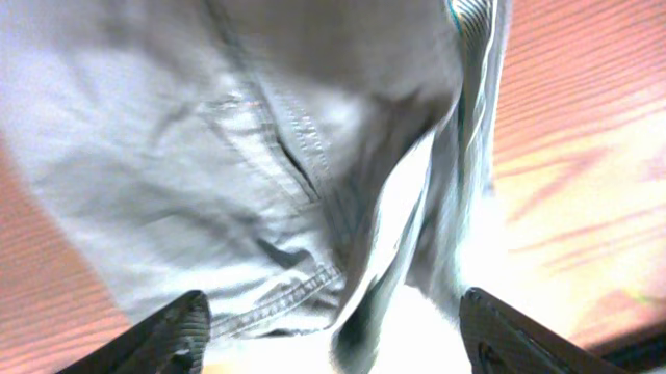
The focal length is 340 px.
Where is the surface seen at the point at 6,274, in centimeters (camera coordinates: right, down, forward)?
(-21.8, 5.8, 22.3)

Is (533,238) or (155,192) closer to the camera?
(155,192)

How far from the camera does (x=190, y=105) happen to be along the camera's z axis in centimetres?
20.0

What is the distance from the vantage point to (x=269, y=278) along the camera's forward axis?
0.801 ft

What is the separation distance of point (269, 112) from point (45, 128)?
129 millimetres

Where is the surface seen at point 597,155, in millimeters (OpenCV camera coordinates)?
(193, -24, 245)

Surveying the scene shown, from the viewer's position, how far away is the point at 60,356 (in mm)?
250

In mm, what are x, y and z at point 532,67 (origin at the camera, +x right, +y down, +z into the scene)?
(128, -79, 217)

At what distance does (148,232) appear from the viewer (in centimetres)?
22.4

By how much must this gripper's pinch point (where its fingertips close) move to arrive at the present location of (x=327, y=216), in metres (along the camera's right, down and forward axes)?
(-0.004, -0.014, 0.138)

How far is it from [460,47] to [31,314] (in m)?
0.339

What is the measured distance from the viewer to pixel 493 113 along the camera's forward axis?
224 mm

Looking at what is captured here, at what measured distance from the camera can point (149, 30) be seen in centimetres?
18.4

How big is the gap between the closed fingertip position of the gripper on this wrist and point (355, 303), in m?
0.166

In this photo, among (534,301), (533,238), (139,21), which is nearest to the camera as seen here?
(139,21)

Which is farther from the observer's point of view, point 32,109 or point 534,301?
point 534,301

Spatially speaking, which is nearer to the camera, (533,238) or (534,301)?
(533,238)

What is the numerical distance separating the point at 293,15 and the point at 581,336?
1.186 feet

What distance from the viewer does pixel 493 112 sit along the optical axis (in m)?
0.224

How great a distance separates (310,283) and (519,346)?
0.192 m

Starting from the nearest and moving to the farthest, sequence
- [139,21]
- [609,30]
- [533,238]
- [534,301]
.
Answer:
[139,21] < [609,30] < [533,238] < [534,301]

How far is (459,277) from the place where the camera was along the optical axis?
26.5cm

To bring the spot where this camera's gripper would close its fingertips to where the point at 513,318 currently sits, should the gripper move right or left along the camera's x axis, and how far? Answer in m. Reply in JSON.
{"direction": "right", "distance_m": 0.040}

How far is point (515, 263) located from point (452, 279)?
2.17 inches

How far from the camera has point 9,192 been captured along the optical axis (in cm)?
20.5

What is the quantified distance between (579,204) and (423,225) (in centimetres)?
12.7

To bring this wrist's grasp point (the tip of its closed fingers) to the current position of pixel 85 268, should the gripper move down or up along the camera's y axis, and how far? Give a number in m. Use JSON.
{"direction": "down", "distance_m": 0.021}
